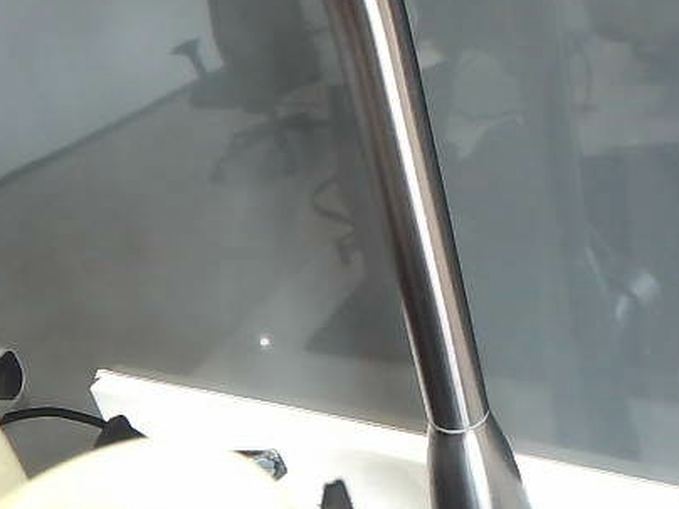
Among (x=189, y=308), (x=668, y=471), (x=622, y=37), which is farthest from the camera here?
(x=189, y=308)

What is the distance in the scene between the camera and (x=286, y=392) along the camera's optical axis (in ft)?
1.52

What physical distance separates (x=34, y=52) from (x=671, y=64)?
1.030ft

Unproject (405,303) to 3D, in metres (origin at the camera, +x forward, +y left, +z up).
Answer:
(0.280, -0.024, -0.018)

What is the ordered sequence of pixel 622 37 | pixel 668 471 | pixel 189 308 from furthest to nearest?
pixel 189 308, pixel 668 471, pixel 622 37

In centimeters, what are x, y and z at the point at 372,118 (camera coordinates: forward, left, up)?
(24.3, -1.1, 4.4)

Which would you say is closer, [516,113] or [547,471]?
[516,113]

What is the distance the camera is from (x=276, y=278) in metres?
0.40

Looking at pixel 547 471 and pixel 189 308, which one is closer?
pixel 547 471

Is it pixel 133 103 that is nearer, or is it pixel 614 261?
pixel 614 261

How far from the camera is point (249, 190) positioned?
377mm

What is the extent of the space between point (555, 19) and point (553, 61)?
1.5cm

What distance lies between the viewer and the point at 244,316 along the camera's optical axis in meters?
0.44

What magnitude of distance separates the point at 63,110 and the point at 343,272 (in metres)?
0.18

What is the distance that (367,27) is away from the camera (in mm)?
228

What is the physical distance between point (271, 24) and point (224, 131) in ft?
0.21

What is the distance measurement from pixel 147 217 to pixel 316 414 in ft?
0.50

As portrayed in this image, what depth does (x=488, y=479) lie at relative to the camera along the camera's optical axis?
307 mm

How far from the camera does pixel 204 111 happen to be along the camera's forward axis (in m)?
0.36

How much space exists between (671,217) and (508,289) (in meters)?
0.08

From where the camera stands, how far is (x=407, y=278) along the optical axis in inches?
10.74

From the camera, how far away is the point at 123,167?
0.42m

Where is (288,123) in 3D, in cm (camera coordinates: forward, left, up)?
(34.4, 2.3, 5.9)
